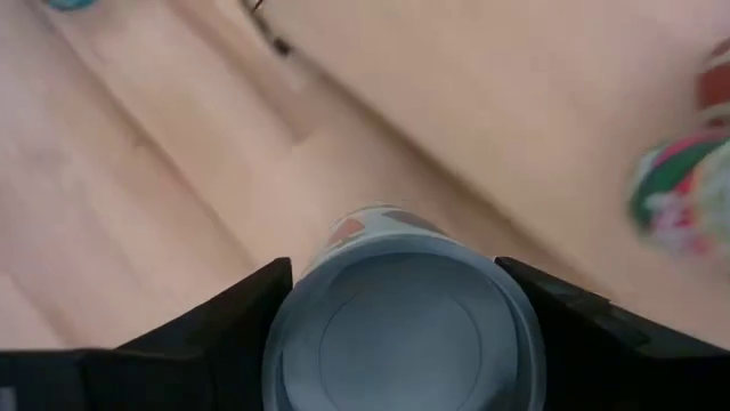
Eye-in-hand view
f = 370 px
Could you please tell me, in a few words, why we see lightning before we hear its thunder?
Light travels faster than sound.

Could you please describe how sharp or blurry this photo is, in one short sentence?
The photo is rather soft, with the background noticeably blurred.

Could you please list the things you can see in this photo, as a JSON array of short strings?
["black gripper jaws", "round object with a pale blue-grey top", "light wood-coloured surface", "blurry multicoloured object", "partly visible red object", "partly visible teal object"]

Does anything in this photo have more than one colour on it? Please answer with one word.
Yes

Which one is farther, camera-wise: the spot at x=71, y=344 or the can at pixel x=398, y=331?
spot at x=71, y=344

